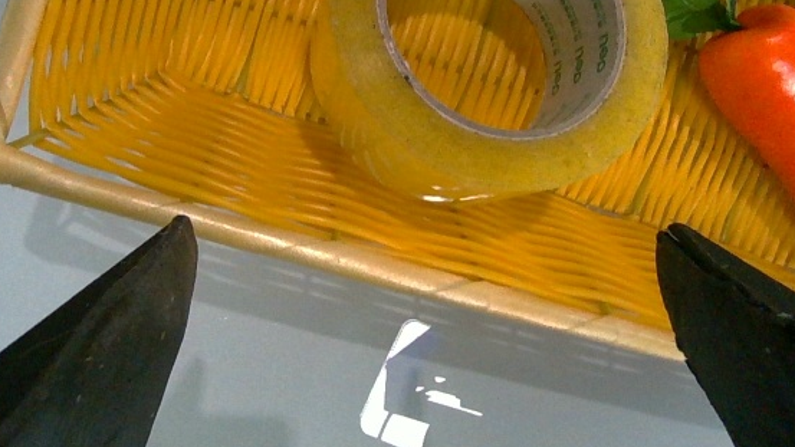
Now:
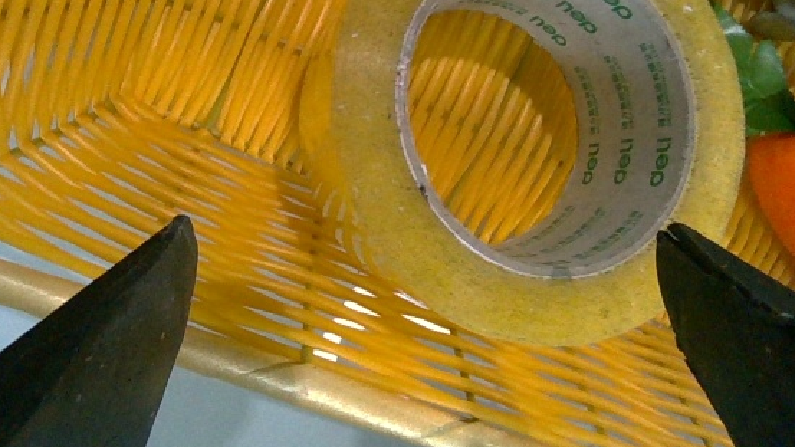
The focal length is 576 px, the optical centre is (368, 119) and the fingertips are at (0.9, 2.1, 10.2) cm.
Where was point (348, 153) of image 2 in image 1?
[345, 55]
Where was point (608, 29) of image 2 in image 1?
out of view
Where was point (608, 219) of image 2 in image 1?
[569, 107]
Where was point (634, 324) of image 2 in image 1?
[593, 171]
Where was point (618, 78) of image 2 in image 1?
[565, 1]
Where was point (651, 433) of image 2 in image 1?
[640, 294]
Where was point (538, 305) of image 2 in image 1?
[510, 159]
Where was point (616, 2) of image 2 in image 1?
out of view
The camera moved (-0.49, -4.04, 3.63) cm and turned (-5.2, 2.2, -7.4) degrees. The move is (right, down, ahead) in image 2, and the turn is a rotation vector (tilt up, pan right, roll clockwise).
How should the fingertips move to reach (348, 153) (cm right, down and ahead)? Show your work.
In image 1: (345, 55)
Lens distortion: small
With the camera's turn undone = (345, 55) rotated by (5.2, -2.2, 7.4) degrees = (334, -3)
Shift in y = -3 - 153 = -156 px
Pixels from centre = -3 - 119 = -122 px
Depth = (focal length · move down - pixels from centre · move ahead) / shift = (576 · (-4.04) - (-122) · 3.63) / (-156) = (-2327.04 - (-442.86)) / (-156) = -1884.18 / (-156) = 12.1 cm
Right of the camera = (x - centre x) · depth / focal length = (348 - 368) · 12.1 / 576 = -0.4 cm
Down from the camera = (y - centre y) · depth / focal length = (153 - 119) · 12.1 / 576 = 0.7 cm
Offset = (right, down, depth) - fingertips = (-0.4, 0.7, 12.1) - (0.9, 2.1, 10.2) = (-1.3, -1.4, 1.9) cm
Between the fingers? no
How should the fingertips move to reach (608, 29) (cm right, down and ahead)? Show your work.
In image 1: out of view, so can't triangulate
Depth by eye ≈ 16.3 cm
Right of the camera = (x - centre x) · depth / focal length = (608 - 368) · 16.3 / 576 = 6.8 cm
Down from the camera = (y - centre y) · depth / focal length = (29 - 119) · 16.3 / 576 = -2.5 cm
Offset = (right, down, depth) - fingertips = (6.8, -2.5, 16.3) - (0.9, 2.1, 10.2) = (5.9, -4.6, 6.1) cm
Between the fingers? no
